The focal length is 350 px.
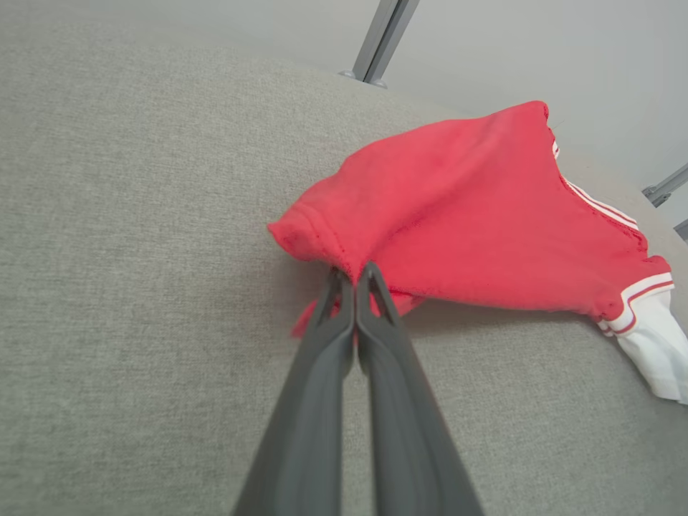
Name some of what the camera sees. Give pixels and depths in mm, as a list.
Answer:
- red garment (473, 208): 277 mm

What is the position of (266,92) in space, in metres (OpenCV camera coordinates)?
(-0.066, -0.140, 0.295)

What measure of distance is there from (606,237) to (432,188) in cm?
23.3

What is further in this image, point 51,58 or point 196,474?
point 51,58

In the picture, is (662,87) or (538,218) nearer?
(538,218)

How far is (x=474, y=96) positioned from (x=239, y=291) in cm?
74.5

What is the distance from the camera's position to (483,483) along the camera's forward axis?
0.183 m

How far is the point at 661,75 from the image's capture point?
72.9cm

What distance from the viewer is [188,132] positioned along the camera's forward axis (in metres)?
0.237

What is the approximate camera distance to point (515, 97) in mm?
745

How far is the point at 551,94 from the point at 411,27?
37.4cm

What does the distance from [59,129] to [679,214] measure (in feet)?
5.120

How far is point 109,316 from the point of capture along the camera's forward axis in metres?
0.162

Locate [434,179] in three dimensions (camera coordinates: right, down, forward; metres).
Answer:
(0.065, -0.057, 0.250)

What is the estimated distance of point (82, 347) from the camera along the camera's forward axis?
0.153 m

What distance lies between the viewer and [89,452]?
0.137 m

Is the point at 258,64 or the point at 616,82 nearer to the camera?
the point at 258,64

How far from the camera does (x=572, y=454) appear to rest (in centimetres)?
21.0
